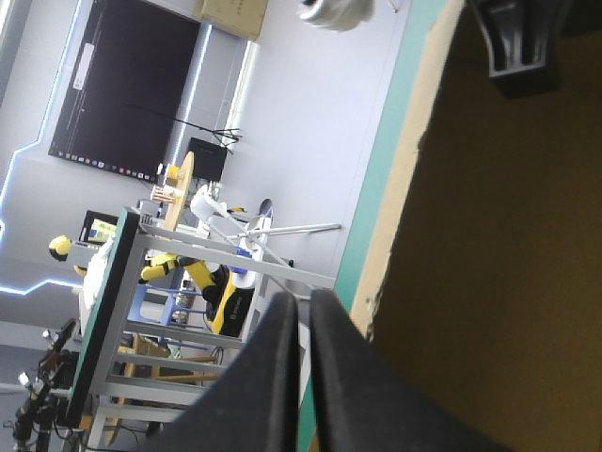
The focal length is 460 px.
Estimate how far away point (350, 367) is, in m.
0.080
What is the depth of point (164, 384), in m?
2.073
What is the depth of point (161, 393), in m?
2.020
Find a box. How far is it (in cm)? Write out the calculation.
Location: (239, 18)
Endpoints: (201, 20), (262, 20)
Apparent span = 262 − 201 = 61 px
True span ≈ 78.9 cm
Depth = focal length × true span / apparent span = 460 × 78.9 / 61 = 595.0 cm
